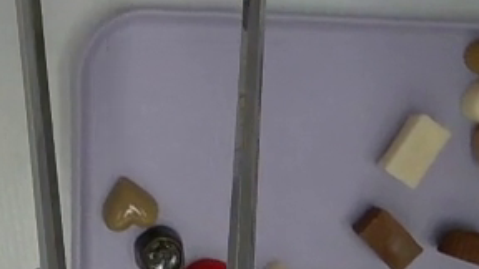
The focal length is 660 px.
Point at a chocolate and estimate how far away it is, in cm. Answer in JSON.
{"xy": [386, 238], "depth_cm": 35.8}
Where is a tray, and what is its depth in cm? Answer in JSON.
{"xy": [346, 80], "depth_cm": 35.0}
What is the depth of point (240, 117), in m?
0.345
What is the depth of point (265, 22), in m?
0.336
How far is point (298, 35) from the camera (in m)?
0.340
